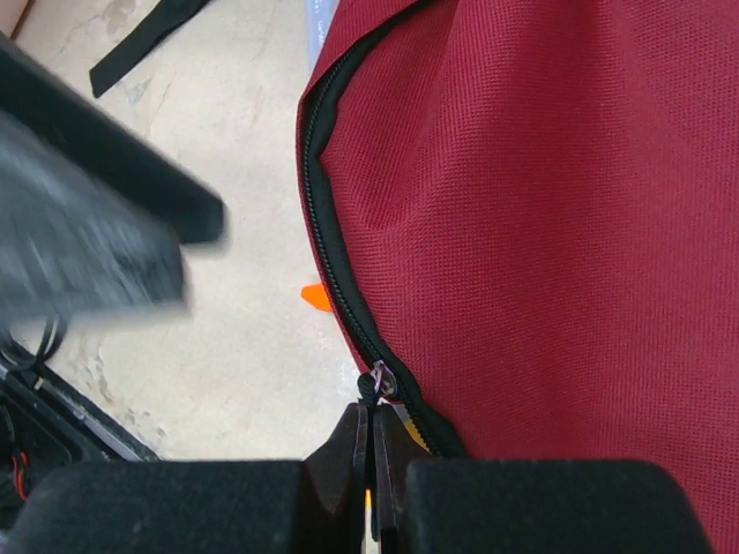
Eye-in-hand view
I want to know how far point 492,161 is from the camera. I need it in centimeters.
14.6 cm.

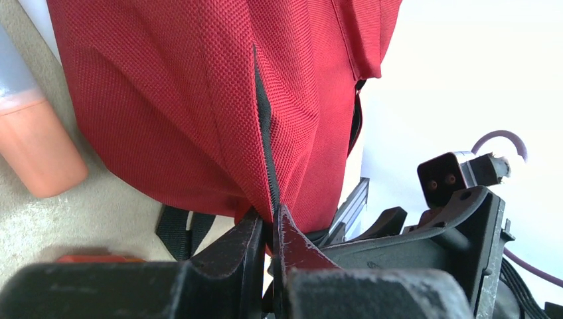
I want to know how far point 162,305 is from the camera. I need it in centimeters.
3.0 cm.

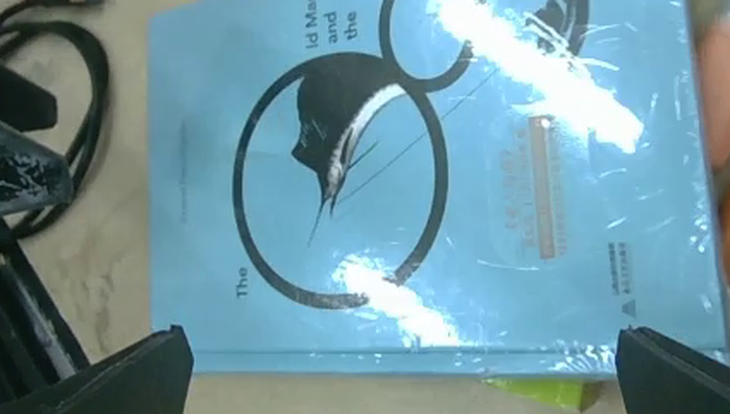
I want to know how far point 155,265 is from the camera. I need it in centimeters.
31.0 cm.

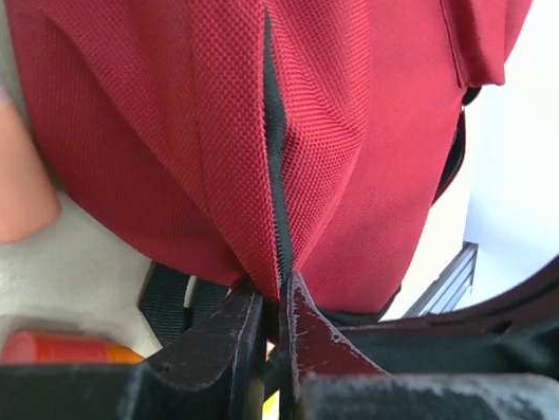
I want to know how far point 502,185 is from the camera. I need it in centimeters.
67.7 cm.

